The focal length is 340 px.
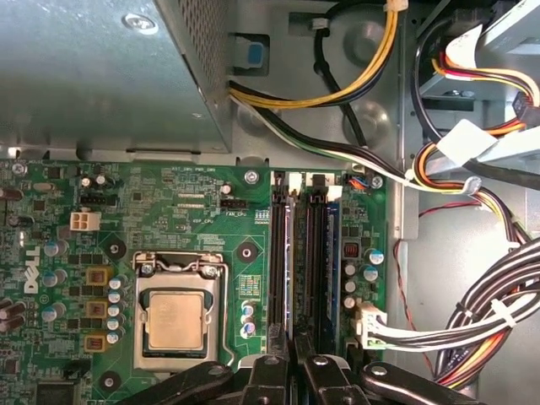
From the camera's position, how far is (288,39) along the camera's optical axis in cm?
20.7

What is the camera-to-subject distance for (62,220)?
0.19 metres

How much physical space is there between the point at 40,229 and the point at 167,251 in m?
0.07

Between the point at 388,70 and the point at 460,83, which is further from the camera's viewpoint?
the point at 388,70

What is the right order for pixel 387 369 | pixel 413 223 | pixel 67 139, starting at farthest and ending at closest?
1. pixel 413 223
2. pixel 67 139
3. pixel 387 369

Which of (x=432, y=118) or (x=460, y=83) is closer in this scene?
(x=460, y=83)

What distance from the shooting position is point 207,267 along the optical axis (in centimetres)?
19.0

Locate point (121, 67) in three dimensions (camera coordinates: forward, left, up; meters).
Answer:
(0.086, 0.038, 0.036)

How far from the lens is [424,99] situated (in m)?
0.20

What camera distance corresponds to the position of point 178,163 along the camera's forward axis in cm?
19.4

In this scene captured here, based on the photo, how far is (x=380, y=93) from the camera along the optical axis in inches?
8.16

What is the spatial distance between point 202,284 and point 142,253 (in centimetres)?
3.8

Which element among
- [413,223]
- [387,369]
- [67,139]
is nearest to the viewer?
[387,369]

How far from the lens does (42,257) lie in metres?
0.19

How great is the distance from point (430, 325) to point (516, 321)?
79 millimetres

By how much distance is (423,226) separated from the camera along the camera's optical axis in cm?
20.9

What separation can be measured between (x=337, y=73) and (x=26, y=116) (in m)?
0.17

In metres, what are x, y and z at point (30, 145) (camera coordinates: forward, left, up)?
(0.196, 0.141, 0.036)

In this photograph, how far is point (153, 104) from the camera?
11.5cm

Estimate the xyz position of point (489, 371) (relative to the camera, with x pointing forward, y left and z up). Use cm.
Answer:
(21.6, -14.5, -10.8)

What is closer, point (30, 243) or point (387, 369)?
point (387, 369)

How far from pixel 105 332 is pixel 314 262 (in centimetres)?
12.3

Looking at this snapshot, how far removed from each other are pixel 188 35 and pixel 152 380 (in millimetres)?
182
